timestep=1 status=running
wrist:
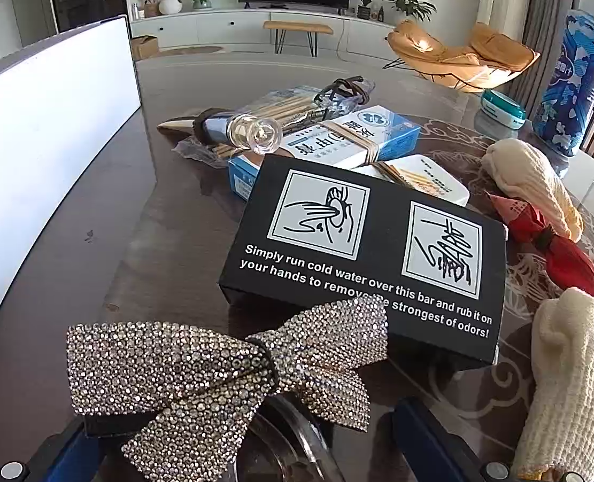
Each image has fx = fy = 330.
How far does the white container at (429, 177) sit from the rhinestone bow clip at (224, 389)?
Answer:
Roughly 185 millimetres in a straight line.
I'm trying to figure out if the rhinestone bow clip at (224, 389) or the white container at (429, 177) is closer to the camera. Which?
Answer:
the rhinestone bow clip
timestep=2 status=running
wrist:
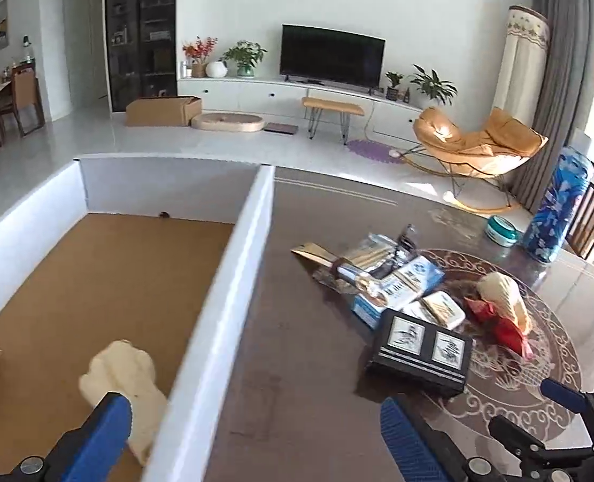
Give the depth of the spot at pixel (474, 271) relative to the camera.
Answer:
Approximately 480 millimetres.
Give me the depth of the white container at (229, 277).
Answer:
Estimated at 234 millimetres.
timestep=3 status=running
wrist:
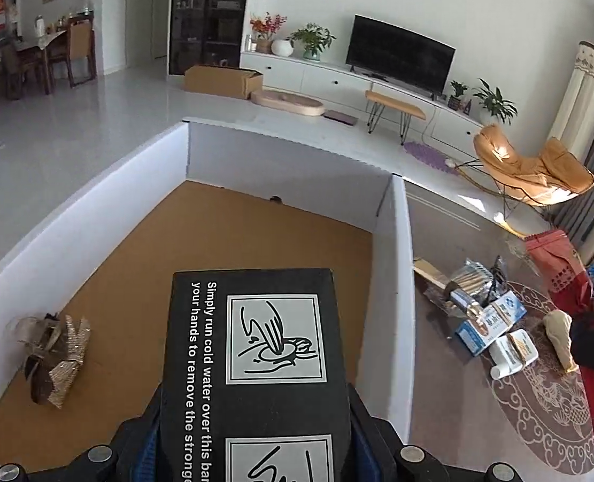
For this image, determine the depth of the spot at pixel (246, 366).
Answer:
It's about 92 millimetres away.
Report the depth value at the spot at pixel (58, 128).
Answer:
2037 millimetres.
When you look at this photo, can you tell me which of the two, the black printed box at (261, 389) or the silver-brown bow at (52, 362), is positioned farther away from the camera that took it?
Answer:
The silver-brown bow.
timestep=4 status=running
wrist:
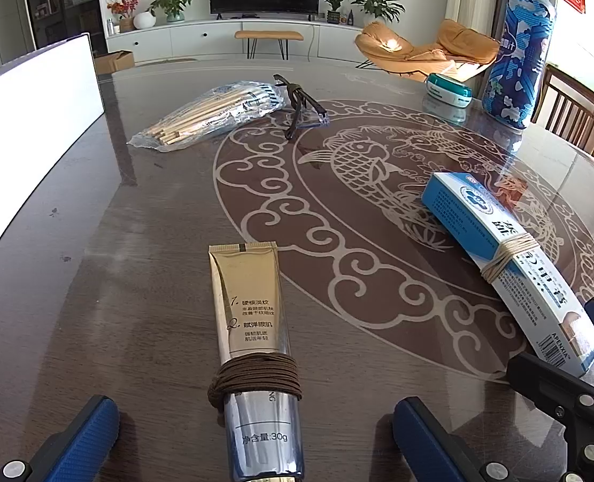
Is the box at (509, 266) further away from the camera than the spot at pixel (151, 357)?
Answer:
Yes
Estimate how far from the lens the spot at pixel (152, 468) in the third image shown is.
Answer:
Approximately 65 millimetres.
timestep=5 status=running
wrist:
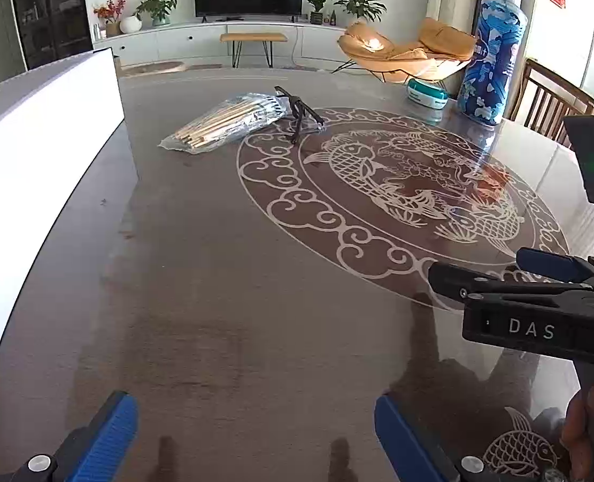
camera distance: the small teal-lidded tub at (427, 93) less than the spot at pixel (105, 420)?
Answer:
No
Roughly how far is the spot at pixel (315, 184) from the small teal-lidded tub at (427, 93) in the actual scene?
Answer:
About 369 millimetres, straight-line.
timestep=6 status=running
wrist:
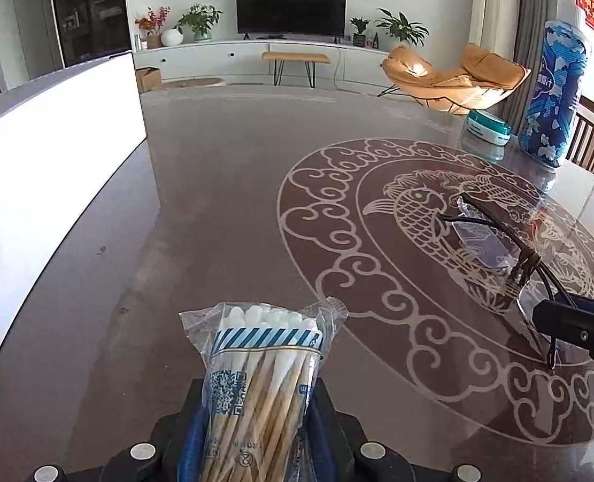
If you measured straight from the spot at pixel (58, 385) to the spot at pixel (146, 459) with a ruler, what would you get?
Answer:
It's about 91 millimetres.
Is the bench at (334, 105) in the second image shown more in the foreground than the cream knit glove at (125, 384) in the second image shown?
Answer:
No
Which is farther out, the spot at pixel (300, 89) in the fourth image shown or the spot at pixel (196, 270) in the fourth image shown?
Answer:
It's the spot at pixel (300, 89) in the fourth image shown.
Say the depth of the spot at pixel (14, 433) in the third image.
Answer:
Depth: 158 millimetres.
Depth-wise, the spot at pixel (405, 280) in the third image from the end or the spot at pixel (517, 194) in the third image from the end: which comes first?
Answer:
The nearer one is the spot at pixel (405, 280) in the third image from the end.
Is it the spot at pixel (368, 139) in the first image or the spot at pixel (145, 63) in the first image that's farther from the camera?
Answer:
The farther one is the spot at pixel (145, 63) in the first image.
